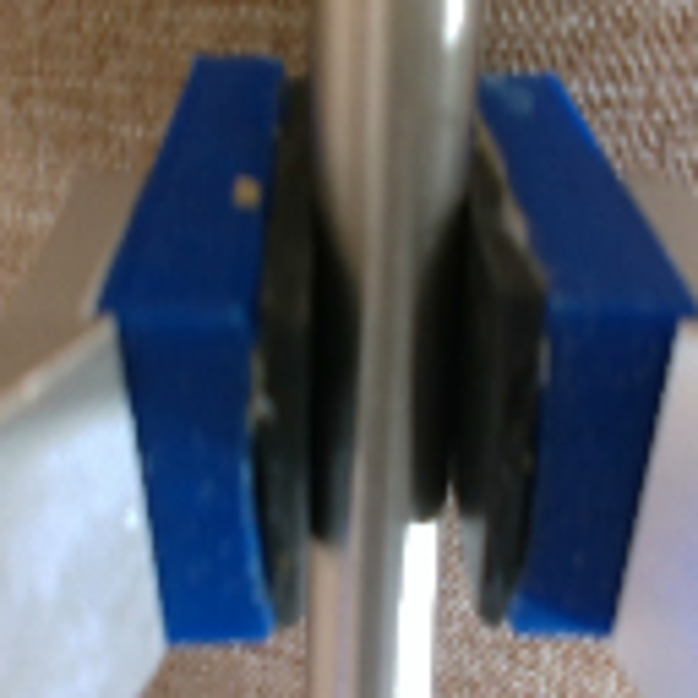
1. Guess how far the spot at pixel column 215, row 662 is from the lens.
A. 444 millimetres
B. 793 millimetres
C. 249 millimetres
C
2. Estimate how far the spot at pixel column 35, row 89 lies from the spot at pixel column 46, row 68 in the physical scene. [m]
0.006 metres
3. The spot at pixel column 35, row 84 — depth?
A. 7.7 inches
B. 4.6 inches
A
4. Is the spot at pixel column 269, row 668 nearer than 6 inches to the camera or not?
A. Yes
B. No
B
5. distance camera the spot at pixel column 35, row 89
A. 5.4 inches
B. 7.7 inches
B
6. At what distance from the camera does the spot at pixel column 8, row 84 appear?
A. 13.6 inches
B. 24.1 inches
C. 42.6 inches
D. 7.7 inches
D
